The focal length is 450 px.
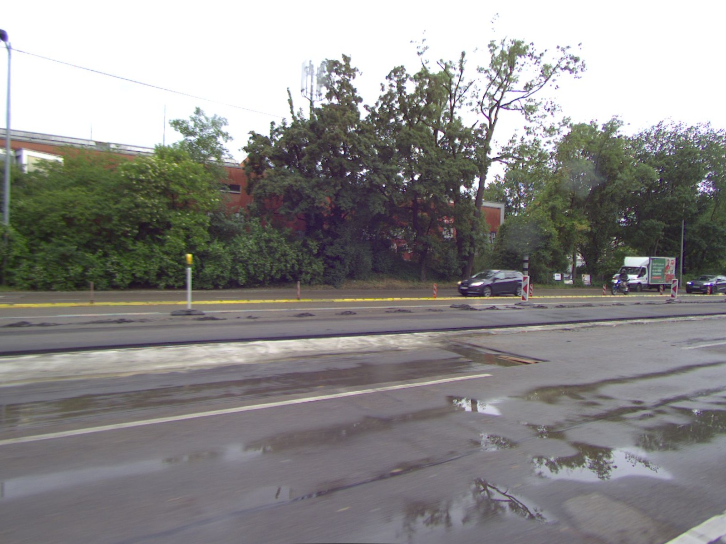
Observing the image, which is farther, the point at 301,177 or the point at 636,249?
the point at 636,249

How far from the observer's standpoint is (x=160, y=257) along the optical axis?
67.6ft

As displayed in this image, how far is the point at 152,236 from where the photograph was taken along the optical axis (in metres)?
22.2

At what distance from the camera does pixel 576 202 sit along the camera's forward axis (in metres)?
46.1

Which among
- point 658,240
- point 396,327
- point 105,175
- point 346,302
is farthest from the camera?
point 658,240

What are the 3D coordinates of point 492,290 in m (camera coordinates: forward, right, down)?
(24.62, 7.04, 0.97)

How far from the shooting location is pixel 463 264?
33.3 metres

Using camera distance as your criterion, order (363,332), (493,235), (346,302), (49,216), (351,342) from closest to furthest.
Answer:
(351,342), (363,332), (346,302), (49,216), (493,235)

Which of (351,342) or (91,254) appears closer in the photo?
(351,342)

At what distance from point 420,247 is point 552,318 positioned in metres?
16.6

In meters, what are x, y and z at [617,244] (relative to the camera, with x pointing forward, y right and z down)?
(42.96, 23.98, -2.52)

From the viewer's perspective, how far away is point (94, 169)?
19.9m

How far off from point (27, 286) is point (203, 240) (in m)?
7.49

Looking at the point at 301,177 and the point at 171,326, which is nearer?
the point at 171,326

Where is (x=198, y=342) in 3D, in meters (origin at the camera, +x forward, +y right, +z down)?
(7.96, -2.98, 1.23)

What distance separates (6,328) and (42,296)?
28.2 feet

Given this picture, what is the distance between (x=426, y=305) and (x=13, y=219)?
58.2 feet

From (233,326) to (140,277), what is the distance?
1335 centimetres

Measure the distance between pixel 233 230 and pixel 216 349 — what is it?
18217 millimetres

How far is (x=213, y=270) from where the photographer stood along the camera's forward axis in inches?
864

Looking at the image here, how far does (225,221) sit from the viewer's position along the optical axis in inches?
909

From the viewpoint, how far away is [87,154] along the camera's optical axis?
22.2 meters

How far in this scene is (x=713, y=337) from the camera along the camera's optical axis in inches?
441
